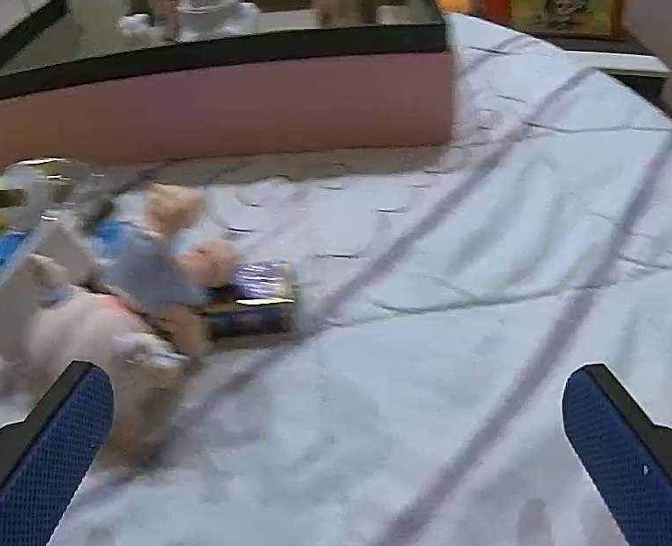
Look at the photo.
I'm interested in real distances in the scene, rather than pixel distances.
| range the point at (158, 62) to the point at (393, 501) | 19.7 cm |
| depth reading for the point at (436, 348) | 16.1 cm |
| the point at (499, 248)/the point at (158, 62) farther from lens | The point at (158, 62) |
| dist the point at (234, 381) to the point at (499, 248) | 10.2 cm |
